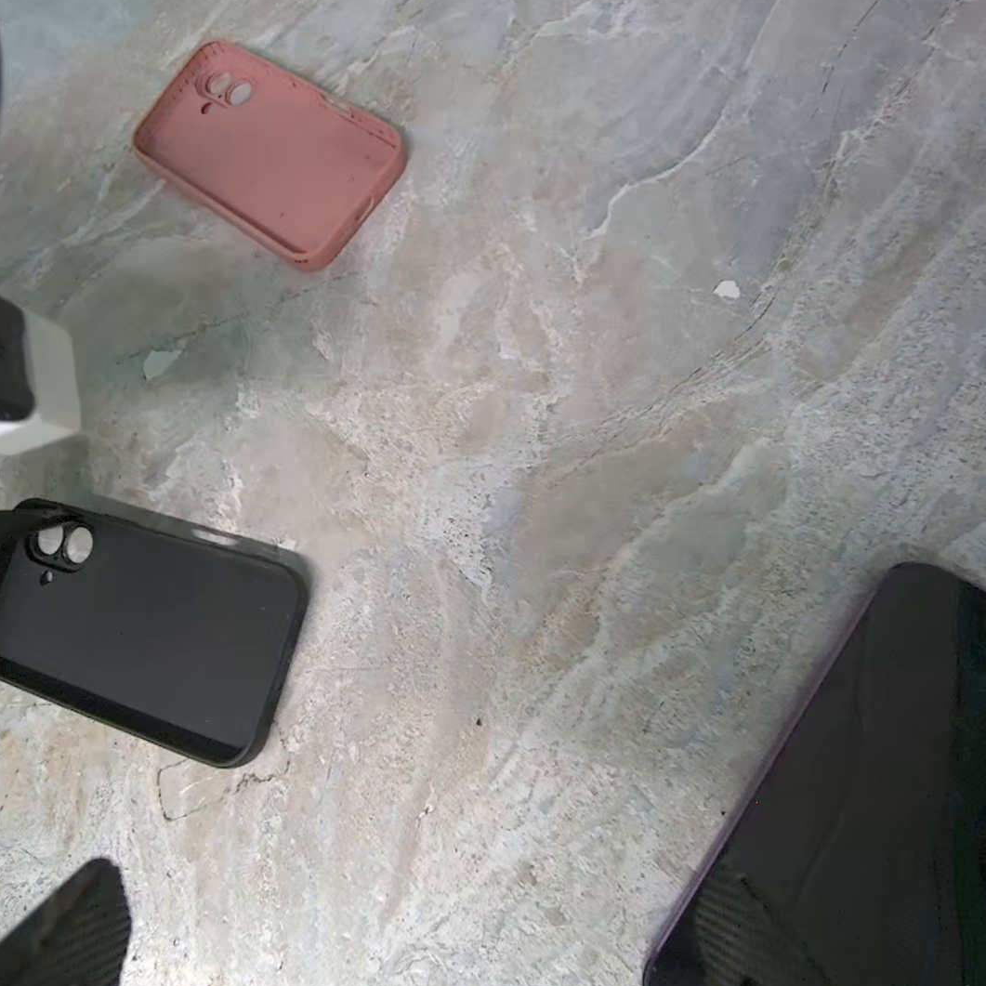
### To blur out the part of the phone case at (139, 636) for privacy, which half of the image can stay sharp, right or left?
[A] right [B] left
[A] right

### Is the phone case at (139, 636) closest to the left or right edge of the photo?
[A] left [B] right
[A] left

